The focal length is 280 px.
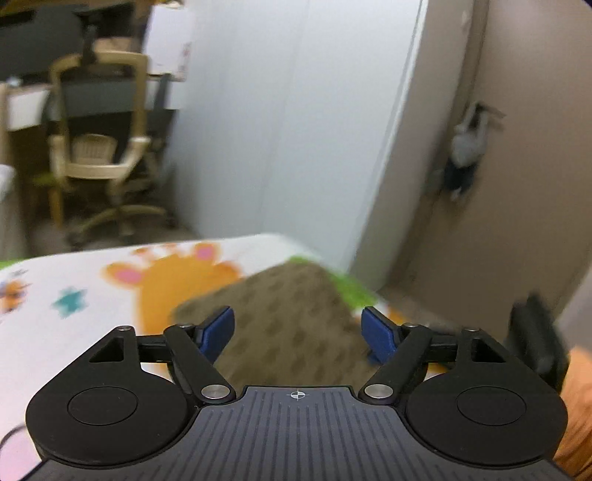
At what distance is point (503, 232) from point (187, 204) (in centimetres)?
151.5

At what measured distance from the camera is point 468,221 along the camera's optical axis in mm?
1022

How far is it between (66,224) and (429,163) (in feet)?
5.81

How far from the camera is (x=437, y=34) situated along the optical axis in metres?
0.54

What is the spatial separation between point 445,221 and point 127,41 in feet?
6.69

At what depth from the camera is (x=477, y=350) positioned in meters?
0.08

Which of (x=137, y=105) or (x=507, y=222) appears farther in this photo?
(x=507, y=222)

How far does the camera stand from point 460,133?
0.85 metres

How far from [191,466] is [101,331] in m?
0.26

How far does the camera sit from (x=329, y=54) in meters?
0.66

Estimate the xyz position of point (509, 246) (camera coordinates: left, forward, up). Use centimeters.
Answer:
(-88.1, 91.8, 0.1)

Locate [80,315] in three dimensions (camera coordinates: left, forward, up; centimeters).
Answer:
(23.0, 22.3, -7.3)

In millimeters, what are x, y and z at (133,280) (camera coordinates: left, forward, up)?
(194, 288, -40)

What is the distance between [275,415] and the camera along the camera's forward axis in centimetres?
5.3

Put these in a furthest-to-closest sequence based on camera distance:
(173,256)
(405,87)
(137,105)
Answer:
(137,105), (405,87), (173,256)

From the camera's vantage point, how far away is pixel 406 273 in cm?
130.6

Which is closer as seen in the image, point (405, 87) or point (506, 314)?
point (405, 87)

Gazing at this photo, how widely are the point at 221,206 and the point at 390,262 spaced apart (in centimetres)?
80.7

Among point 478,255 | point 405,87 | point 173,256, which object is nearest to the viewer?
point 173,256

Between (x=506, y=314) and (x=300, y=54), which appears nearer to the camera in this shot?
(x=300, y=54)

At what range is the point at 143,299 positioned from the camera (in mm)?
272

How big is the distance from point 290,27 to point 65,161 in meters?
0.98

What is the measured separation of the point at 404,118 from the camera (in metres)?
0.62
